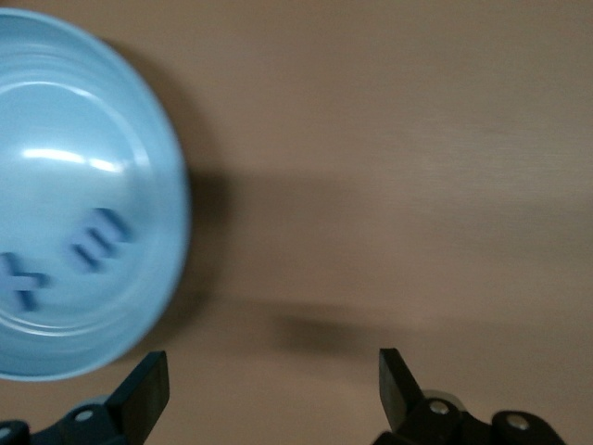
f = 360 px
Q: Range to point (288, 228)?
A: 20.0 cm
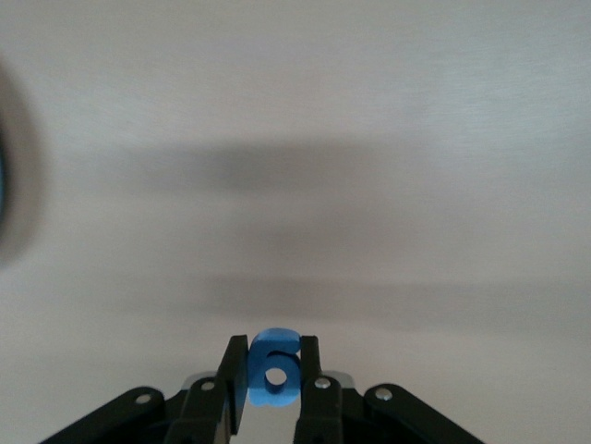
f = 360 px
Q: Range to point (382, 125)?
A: 20.1 cm
